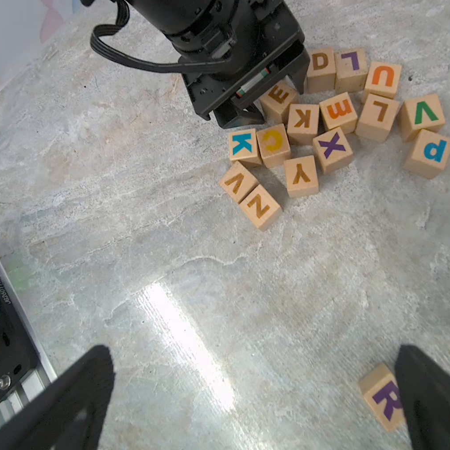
Query: If this photo were turned upside down, which would then appear lower in it: the wooden block seen at (x=380, y=391) or the light-wood letter block seen at (x=430, y=151)?
Result: the light-wood letter block
Query: Moving the light-wood letter block seen at (x=430, y=151) which way, left or right, would make it less off-centre in the picture?
Result: left
Query: To protect a centred gripper from the light-wood letter block seen at (x=430, y=151), on which side should a bumper pad go, left or right?
Result: right
Query: If we cropped this photo down to only its left half, would the wooden block seen at (x=380, y=391) still be in it?
Result: no
